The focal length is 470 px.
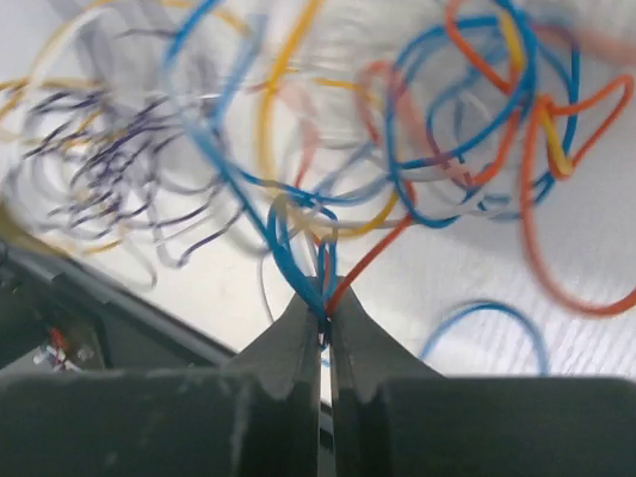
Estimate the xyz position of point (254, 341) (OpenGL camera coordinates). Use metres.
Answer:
(-0.013, -0.021, -0.094)

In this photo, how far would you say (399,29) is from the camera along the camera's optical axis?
150 millimetres

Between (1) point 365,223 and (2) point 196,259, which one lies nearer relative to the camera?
(1) point 365,223

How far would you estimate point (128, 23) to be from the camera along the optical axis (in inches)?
8.45

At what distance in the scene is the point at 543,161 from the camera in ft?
0.469

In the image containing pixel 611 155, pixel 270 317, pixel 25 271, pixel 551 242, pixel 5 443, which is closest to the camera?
pixel 5 443

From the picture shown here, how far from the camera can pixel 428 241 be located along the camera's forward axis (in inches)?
6.99

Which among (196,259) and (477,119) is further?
(196,259)

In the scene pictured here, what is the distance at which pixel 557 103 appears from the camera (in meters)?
0.134

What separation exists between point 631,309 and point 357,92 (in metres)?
0.118

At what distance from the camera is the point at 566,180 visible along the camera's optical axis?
0.142 metres

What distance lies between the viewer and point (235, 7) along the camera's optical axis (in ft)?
0.589

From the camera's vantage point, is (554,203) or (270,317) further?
(270,317)

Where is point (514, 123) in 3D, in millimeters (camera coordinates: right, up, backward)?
(61, 36, -143)

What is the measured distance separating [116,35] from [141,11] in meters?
0.024

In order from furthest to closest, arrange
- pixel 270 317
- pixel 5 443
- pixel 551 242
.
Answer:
pixel 270 317
pixel 551 242
pixel 5 443

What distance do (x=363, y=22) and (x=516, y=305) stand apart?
0.115 m

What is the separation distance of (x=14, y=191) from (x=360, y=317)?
0.351 meters

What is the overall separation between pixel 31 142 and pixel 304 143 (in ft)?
0.731

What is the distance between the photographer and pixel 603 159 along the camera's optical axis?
134mm

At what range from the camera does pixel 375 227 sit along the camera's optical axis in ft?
0.617

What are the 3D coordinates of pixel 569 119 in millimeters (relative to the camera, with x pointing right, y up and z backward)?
(74, 35, -134)

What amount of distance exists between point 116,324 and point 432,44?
31.3 centimetres
